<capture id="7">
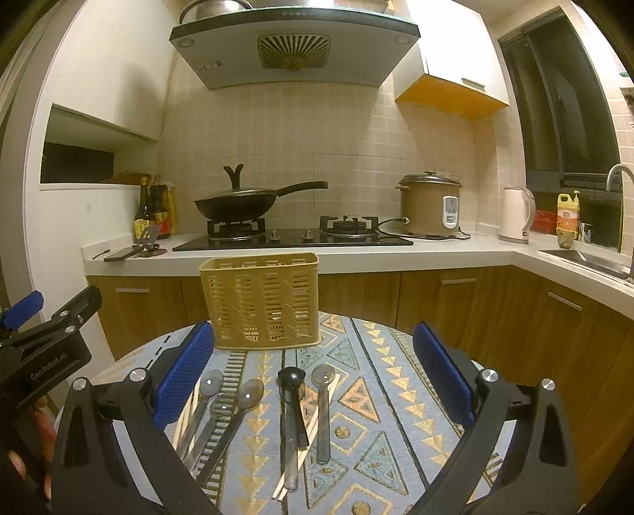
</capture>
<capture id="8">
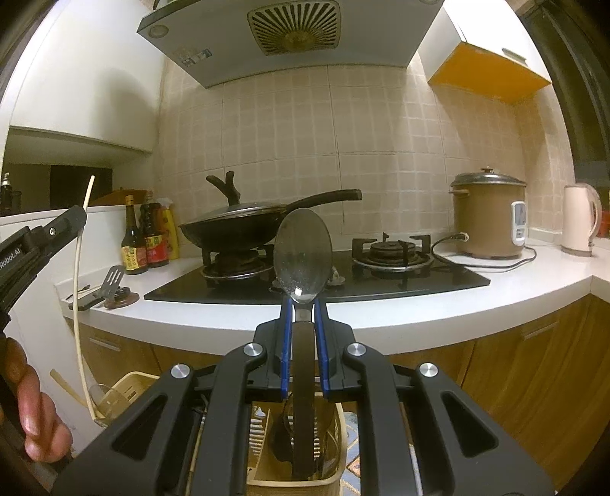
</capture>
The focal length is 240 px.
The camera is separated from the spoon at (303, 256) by 12 cm.
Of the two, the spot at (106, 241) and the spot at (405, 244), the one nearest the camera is the spot at (405, 244).
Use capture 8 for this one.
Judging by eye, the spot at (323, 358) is 8 cm from the camera.
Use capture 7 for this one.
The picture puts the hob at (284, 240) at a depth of 73 cm.
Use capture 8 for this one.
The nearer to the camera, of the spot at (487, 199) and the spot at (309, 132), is the spot at (487, 199).
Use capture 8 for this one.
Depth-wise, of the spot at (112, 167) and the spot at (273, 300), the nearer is the spot at (273, 300).
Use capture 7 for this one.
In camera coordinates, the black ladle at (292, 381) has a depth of 29 cm.
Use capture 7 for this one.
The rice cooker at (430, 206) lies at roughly 84 cm from the camera.
